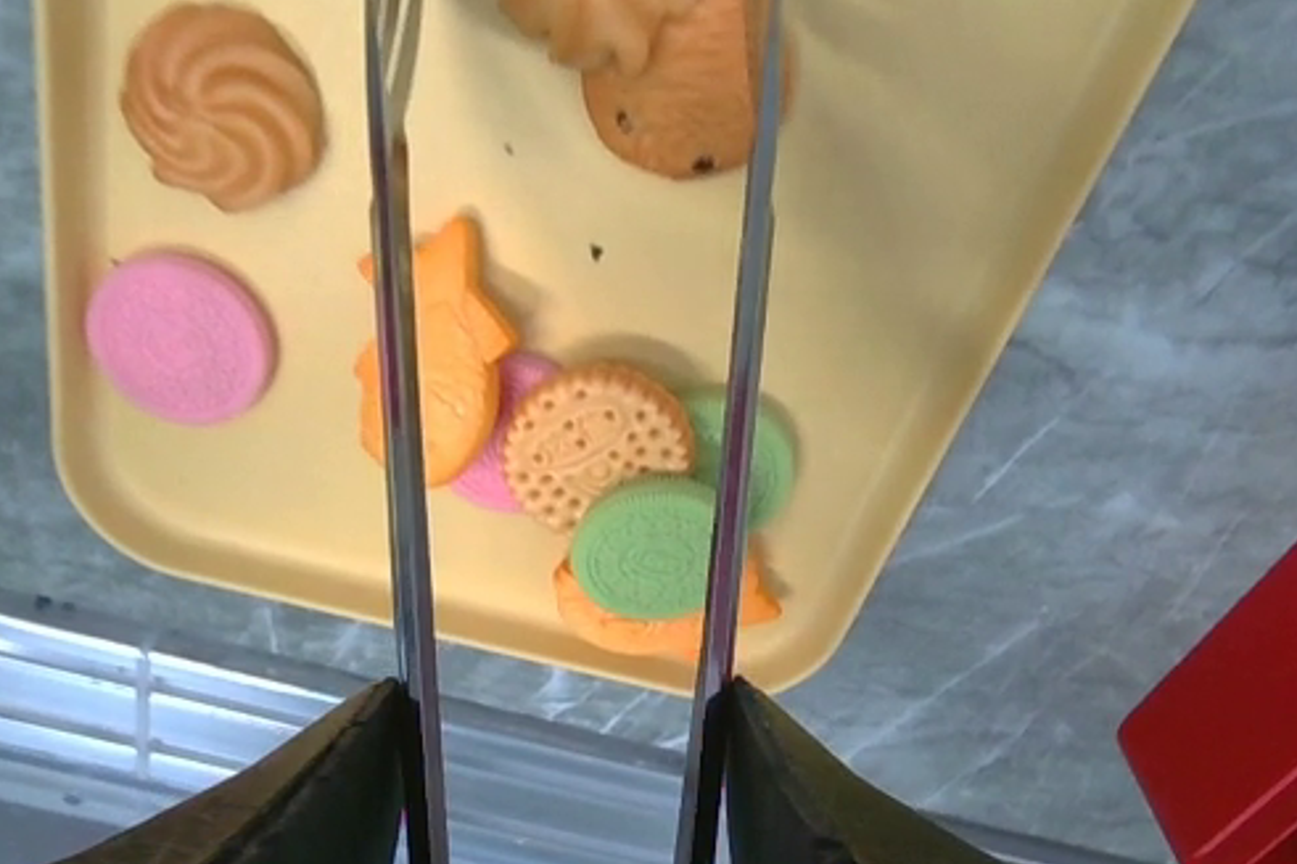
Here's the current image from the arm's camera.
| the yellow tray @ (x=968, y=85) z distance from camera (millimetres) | 220 |
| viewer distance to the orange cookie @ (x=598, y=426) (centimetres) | 25.2 |
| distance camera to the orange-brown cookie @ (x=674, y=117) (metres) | 0.220 |
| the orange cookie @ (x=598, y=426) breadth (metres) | 0.030 |
